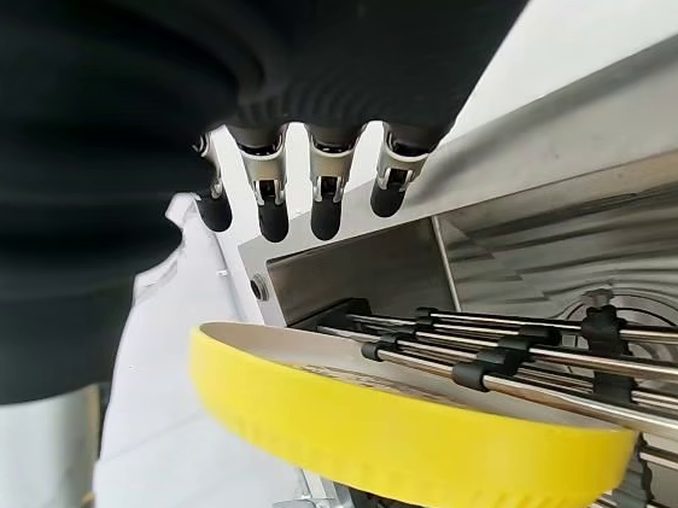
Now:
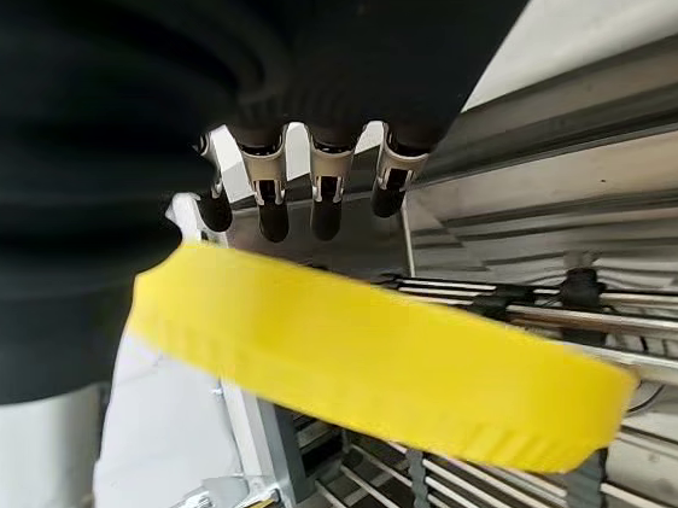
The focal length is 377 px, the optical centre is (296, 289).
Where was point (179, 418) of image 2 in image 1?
[245, 447]
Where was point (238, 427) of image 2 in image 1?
hidden
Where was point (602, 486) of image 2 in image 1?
out of view
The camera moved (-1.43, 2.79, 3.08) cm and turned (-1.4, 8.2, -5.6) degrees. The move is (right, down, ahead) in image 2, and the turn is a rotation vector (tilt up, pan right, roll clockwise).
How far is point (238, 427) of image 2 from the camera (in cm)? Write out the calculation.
Same point in image 1: hidden, so can't triangulate
Depth by eye ≈ 46.2 cm
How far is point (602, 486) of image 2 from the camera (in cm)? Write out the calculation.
Same point in image 1: out of view, so can't triangulate
Depth by eye ≈ 20.3 cm
